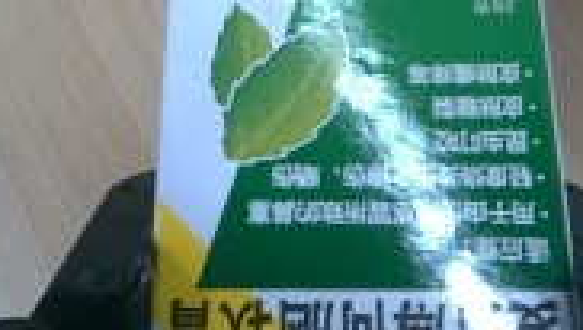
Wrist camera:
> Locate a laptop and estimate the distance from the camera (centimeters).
No laptop in view, so I can't say.
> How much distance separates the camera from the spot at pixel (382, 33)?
Around 9.1 centimeters.
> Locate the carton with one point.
(369, 261)
